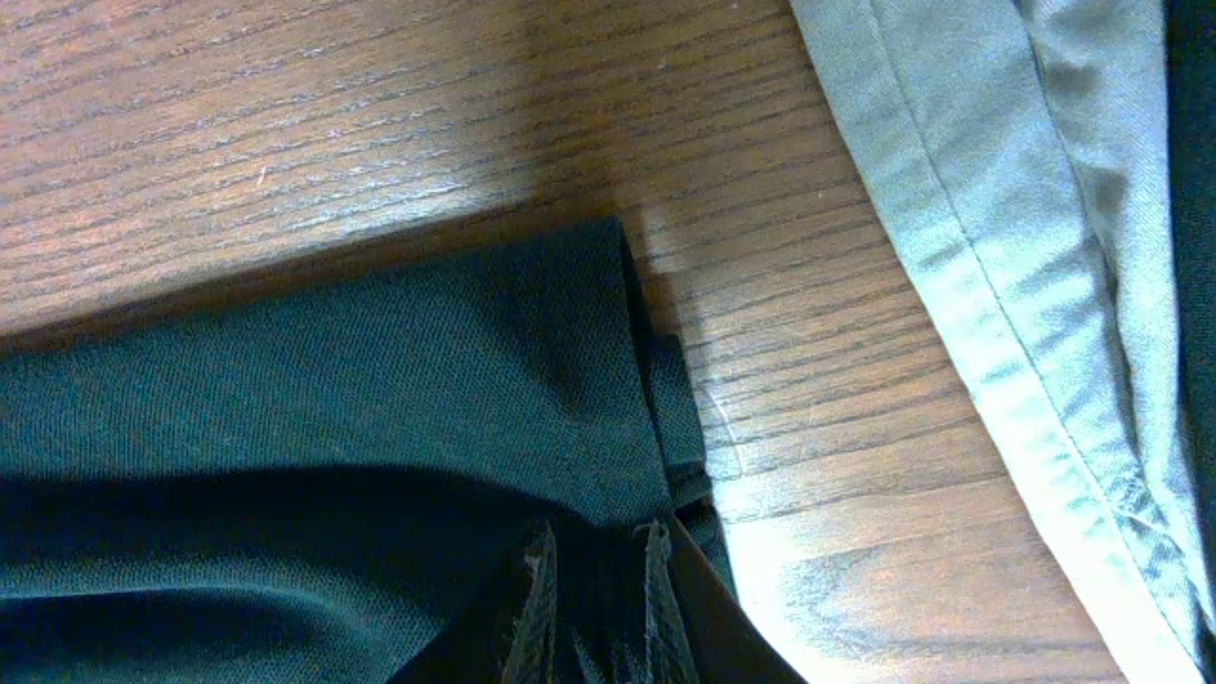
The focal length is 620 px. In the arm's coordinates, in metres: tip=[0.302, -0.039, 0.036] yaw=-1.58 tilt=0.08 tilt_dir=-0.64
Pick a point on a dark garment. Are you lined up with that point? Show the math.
Dark garment: pixel (352, 483)
Going straight down, the gripper lands at: (594, 447)
Error right in the picture ≈ -0.054 m
Error up in the picture ≈ -0.013 m
Picture right, in the arm's axes = (cos(yaw), sin(yaw)) = (cos(-1.58), sin(-1.58)) = (-0.009, -1.000)
Picture up, in the arm's axes = (-sin(yaw), cos(yaw)) = (1.000, -0.009)
Move = error right · picture right + error up · picture up = -0.054 · (-0.009, -1.000) + (-0.013) · (1.000, -0.009) = (-0.013, 0.054) m
New position = tip + move = (0.302, -0.039) + (-0.013, 0.054) = (0.289, 0.015) m
Length of the move = √((-0.013)² + 0.054²) = 0.056 m
Lined up (within 0.02 m)? 0.056 ≥ 0.02, so no
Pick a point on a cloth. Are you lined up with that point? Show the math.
Cloth: pixel (998, 94)
Going straight down, the gripper lands at: (594, 447)
Error right in the picture ≈ 0.072 m
Error up in the picture ≈ 0.069 m
Picture right, in the arm's axes = (cos(yaw), sin(yaw)) = (cos(-1.58), sin(-1.58)) = (-0.009, -1.000)
Picture up, in the arm's axes = (-sin(yaw), cos(yaw)) = (1.000, -0.009)
Move = error right · picture right + error up · picture up = 0.072 · (-0.009, -1.000) + 0.069 · (1.000, -0.009) = (0.068, -0.073) m
New position = tip + move = (0.302, -0.039) + (0.068, -0.073) = (0.370, -0.112) m
Length of the move = √(0.068² + (-0.073)²) = 0.100 m
Lined up (within 0.02 m)? 0.100 ≥ 0.02, so no
